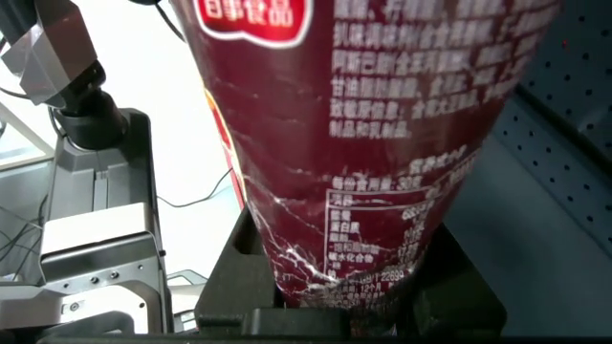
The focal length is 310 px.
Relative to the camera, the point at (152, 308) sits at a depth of 40 cm.
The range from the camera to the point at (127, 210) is 47 cm.
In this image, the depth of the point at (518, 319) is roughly 28 cm.
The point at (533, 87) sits 35 cm from the camera.
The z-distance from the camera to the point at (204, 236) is 126 cm.
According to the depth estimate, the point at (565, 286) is 29 cm from the camera.
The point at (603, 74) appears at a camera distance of 28 cm.
